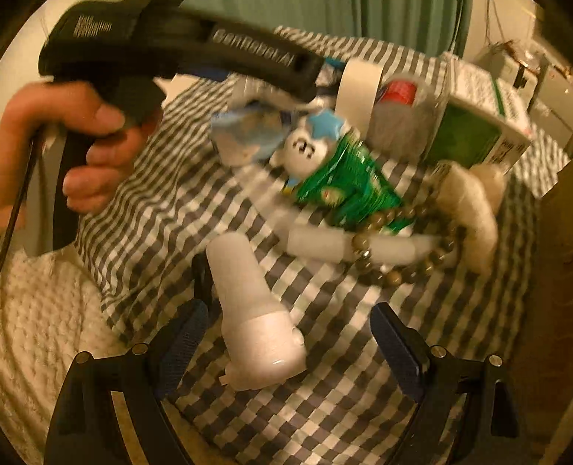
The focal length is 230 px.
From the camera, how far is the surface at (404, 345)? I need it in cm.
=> 7.3 cm
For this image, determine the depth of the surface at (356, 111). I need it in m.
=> 0.162 m
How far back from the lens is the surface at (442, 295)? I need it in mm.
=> 130 mm
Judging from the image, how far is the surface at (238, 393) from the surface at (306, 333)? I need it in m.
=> 0.063 m
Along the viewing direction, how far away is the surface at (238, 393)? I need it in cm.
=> 12.3 cm
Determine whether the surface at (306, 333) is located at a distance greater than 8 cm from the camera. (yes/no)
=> Yes
